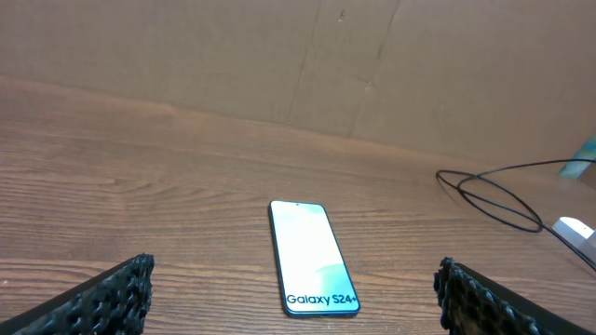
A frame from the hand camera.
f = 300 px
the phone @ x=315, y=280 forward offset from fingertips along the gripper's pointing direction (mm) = 148
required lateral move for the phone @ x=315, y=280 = right
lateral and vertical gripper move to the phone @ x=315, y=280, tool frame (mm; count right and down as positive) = [17, 159]
